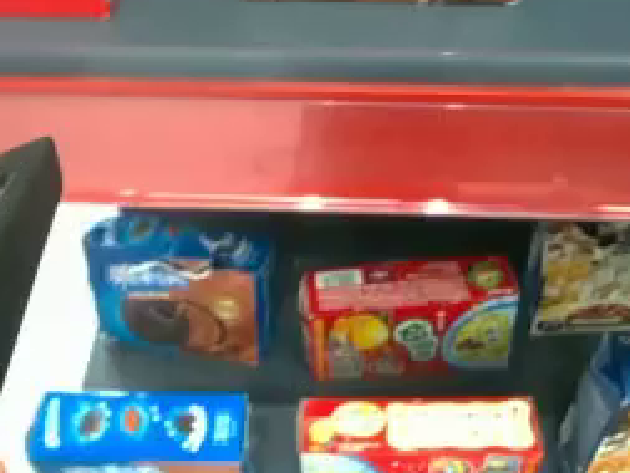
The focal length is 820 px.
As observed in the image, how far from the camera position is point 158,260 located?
1.587 feet

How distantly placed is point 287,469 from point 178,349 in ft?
0.35

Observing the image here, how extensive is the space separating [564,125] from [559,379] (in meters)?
0.34

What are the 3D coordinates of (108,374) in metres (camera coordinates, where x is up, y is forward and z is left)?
(-0.088, 0.523, 0.132)

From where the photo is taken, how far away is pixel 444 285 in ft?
1.59

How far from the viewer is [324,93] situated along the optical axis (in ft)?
0.68

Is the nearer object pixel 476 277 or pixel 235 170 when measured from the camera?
pixel 235 170

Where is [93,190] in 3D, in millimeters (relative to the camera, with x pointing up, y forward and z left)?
(13, 226, 61)

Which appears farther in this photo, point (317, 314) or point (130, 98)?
point (317, 314)

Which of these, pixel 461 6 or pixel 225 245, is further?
pixel 225 245

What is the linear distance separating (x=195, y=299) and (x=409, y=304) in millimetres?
129

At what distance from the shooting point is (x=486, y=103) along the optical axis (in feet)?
0.68

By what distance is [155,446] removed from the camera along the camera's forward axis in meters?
0.43

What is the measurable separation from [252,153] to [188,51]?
32 mm

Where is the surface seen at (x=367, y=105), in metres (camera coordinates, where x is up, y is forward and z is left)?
(0.033, 0.209, -0.014)

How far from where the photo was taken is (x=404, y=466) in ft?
1.43

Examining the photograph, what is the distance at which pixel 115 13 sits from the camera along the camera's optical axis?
224 mm

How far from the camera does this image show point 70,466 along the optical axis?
1.413 ft

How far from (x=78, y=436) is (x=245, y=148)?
27.3 centimetres

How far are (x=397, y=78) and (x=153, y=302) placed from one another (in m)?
0.33

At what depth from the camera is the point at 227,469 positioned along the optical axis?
1.406 feet
